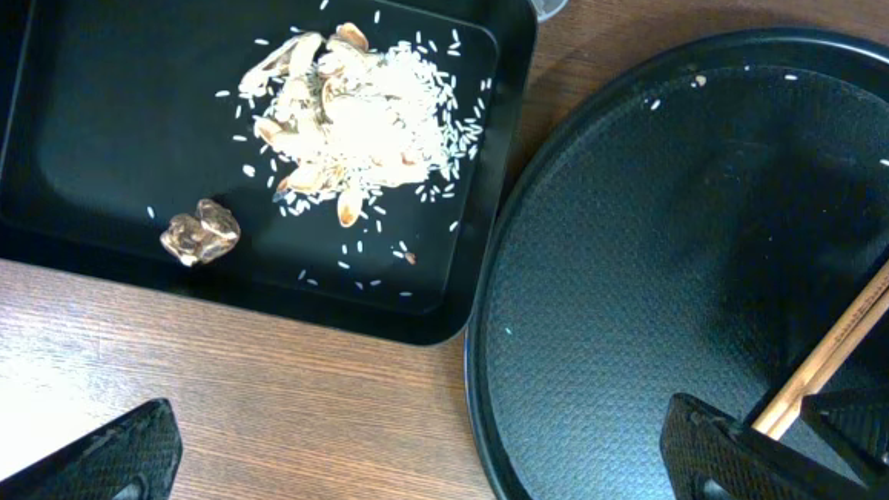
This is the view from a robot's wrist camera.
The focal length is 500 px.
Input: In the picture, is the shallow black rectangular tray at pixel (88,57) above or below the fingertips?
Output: Above.
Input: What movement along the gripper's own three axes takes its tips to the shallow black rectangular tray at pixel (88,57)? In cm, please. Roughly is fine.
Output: 18 cm left / 5 cm up / 21 cm forward.
